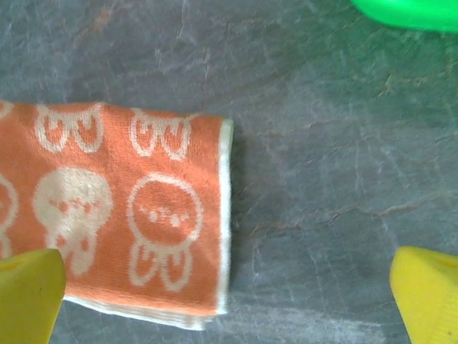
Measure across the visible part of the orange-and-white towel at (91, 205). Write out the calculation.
Real size ≈ 12.5 cm
Edges: (87, 305), (96, 103)
Size in the image = √((96 − 87)² + (305 − 103)²) = 202 px
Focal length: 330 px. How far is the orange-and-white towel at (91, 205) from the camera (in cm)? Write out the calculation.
Depth = focal length × real size / size in the image = 330 × 12.5 / 202 = 20.4 cm
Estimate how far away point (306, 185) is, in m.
0.189
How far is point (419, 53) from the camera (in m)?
0.178
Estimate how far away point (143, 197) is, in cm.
19.6
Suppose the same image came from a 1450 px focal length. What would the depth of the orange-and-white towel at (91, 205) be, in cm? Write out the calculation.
Depth = focal length × real size / size in the image = 1450 × 12.5 / 202 = 89.7 cm
